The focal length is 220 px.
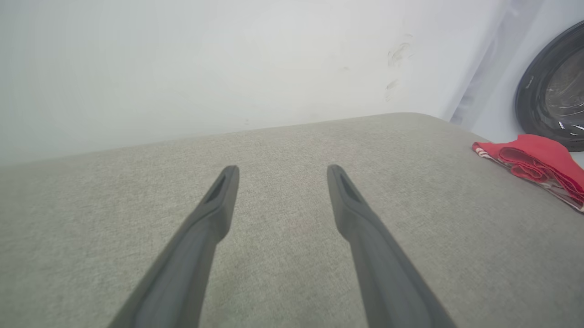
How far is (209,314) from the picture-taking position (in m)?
0.134

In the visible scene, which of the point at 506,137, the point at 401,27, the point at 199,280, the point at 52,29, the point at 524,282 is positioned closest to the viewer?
the point at 199,280

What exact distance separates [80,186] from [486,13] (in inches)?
40.97

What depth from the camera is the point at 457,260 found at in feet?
0.615

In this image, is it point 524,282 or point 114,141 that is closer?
point 524,282

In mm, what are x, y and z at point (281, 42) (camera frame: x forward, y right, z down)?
(471, -20, -244)

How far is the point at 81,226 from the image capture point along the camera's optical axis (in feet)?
0.571

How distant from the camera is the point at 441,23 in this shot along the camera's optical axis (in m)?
0.627

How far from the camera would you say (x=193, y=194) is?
217 mm

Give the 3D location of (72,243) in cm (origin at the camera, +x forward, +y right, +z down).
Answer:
(16.0, -16.5, 6.6)

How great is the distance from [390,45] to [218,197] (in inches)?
26.86

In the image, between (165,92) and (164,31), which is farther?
(165,92)

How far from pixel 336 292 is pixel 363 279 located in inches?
4.11

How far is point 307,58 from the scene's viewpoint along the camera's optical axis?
0.517 meters

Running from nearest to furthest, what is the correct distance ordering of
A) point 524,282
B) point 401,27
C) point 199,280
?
point 199,280, point 524,282, point 401,27

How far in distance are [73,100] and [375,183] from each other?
486 mm

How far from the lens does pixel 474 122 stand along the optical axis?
85.2 cm

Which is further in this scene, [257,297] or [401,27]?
[401,27]

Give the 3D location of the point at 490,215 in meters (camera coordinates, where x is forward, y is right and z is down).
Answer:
(0.241, 0.224, 0.065)

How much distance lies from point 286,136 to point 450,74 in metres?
0.735

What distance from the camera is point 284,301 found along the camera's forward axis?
0.477 feet

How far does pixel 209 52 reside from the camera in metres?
0.416

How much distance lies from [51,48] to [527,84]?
3.940 ft
